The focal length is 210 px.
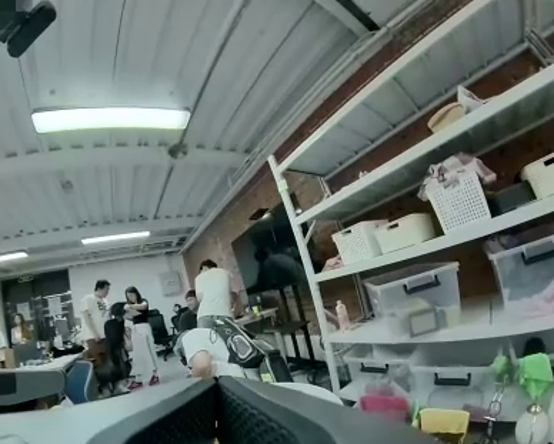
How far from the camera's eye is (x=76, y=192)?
6.661ft

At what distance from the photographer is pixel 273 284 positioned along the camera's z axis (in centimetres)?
202.5

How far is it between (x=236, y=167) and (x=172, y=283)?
108.50 inches

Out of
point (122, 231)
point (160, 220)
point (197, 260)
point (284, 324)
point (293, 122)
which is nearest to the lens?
point (284, 324)

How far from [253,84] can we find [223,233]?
2177 mm

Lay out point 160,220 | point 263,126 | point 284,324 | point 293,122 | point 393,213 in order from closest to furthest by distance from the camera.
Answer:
point 393,213 < point 284,324 < point 293,122 < point 263,126 < point 160,220

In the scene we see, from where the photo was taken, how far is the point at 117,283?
3.390 meters

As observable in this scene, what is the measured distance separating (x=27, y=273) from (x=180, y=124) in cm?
441.5

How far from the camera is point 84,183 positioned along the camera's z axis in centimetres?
200.9

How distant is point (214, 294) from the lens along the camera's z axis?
1783 millimetres

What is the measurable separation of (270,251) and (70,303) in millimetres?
4102

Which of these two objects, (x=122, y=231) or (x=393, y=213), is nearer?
(x=393, y=213)

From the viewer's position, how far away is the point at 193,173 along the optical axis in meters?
2.881

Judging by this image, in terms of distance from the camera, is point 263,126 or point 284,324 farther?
point 263,126

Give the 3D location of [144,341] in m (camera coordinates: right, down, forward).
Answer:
(-1.720, 1.565, 2.202)

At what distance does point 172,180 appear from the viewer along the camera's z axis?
280.9 cm

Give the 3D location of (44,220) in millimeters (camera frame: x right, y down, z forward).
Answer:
(-3288, -237, 2055)

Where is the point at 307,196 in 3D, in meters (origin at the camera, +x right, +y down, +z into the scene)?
(0.304, -0.255, 2.226)

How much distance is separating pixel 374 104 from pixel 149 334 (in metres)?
3.326

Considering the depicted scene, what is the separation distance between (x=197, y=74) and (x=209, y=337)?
2037mm

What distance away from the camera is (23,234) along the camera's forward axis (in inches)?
76.91

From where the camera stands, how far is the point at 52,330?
232.4 centimetres

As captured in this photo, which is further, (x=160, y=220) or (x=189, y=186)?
(x=160, y=220)
